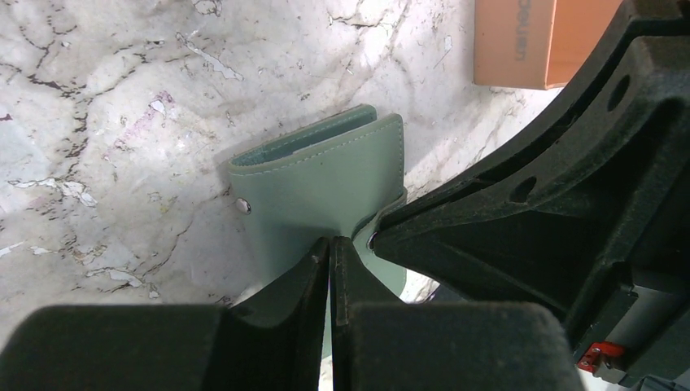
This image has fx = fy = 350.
The distance from the camera to the point at (454, 208) comes out to 0.12 m.
The point at (124, 91) appears at a camera distance of 0.10 m.
The camera is separated from the point at (45, 342) by 0.03 m.
The camera is separated from the point at (617, 79) by 0.08 m.
The point at (169, 302) sits 0.13 m from the camera.
Looking through the camera, the point at (645, 55) is about 0.07 m away.
The Euclidean distance from the point at (45, 342) to the point at (377, 152) measures 0.13 m.
